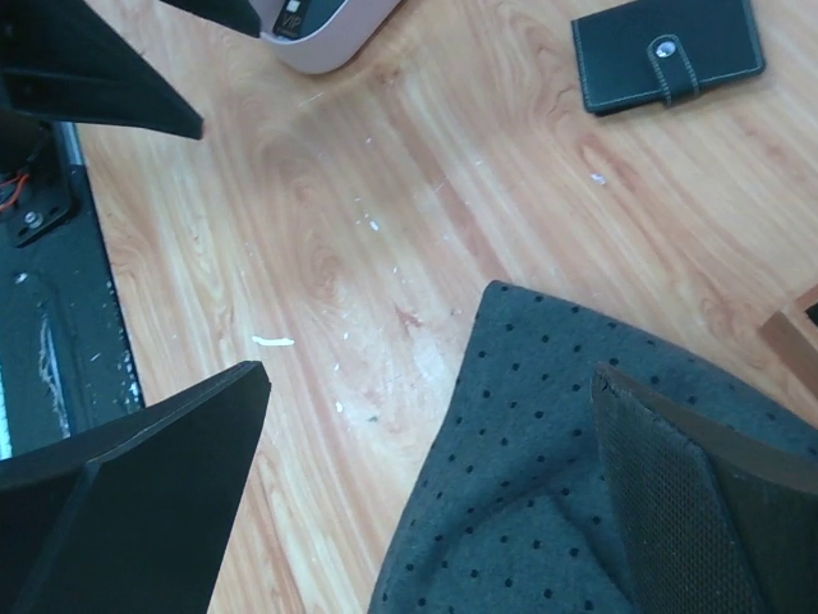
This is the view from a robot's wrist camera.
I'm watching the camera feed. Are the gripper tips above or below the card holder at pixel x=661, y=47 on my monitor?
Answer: below
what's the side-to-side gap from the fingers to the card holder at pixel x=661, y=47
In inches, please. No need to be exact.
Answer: right by 5 inches
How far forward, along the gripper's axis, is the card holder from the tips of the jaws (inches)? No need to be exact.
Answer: 10 inches
